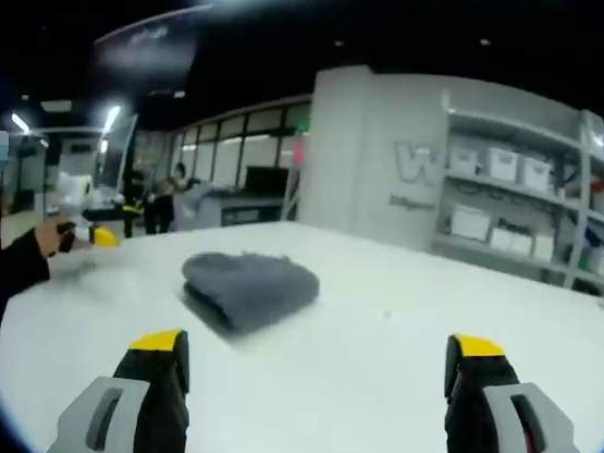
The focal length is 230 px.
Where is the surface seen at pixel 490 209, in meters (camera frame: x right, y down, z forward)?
(1.935, -0.188, 1.798)

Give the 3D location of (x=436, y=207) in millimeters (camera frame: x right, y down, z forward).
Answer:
(1098, -161, 1655)

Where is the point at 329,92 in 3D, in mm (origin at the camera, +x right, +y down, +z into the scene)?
(327, -1718, 2575)

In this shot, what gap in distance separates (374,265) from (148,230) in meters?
3.29

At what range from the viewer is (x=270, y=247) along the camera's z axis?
70.3 cm

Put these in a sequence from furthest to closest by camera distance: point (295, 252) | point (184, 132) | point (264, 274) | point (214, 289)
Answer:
1. point (184, 132)
2. point (295, 252)
3. point (264, 274)
4. point (214, 289)

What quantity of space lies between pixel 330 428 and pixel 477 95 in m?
3.00

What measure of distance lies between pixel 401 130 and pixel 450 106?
685 mm

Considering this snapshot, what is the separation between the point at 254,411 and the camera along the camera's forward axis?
0.16 metres

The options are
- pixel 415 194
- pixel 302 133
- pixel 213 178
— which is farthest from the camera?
pixel 213 178

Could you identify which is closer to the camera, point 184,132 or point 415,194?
point 415,194

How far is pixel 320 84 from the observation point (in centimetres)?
262.2

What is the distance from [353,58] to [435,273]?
2.87 m

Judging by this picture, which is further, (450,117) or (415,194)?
(415,194)

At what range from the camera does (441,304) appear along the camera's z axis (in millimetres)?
402

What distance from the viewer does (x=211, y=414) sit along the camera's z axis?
14.3cm

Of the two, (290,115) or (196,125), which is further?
(196,125)

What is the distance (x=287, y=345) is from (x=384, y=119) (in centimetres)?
272.4

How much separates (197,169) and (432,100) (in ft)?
16.59

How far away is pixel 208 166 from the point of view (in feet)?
16.03

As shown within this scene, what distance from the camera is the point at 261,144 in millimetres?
4055

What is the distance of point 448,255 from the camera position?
2.05 meters

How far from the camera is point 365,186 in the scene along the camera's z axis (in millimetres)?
2576
